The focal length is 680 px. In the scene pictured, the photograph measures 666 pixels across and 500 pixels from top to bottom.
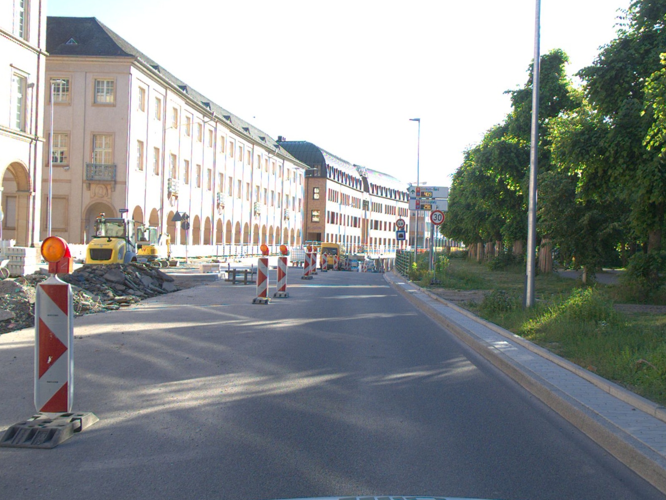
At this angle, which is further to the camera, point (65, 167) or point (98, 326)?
point (65, 167)

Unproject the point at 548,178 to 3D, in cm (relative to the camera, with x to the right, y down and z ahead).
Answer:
(894, -284, 2768)

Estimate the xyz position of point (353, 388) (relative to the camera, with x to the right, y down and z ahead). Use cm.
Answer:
(22, 146, 750)

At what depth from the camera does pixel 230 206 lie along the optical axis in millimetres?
73638

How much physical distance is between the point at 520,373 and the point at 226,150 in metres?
65.5

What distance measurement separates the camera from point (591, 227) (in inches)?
1063

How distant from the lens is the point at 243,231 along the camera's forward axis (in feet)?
258

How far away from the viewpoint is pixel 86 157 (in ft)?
153

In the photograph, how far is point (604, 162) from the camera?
21.0 metres

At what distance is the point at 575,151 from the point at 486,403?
16102mm

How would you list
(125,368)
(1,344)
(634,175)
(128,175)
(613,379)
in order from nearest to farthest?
(613,379) < (125,368) < (1,344) < (634,175) < (128,175)

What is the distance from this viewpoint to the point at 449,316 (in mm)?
14193

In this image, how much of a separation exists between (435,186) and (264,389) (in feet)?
80.5

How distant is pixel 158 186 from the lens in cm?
5246

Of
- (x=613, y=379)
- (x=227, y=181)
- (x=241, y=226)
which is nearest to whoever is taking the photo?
(x=613, y=379)

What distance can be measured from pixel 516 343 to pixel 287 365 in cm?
361

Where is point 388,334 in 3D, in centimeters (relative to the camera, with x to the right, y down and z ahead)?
(102, 147, 1227)

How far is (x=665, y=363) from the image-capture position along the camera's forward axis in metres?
7.07

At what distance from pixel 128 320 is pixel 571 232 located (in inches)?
798

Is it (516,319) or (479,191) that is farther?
(479,191)

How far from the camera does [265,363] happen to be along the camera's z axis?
9051 mm

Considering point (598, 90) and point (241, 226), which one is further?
point (241, 226)

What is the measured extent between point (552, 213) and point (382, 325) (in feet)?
56.2
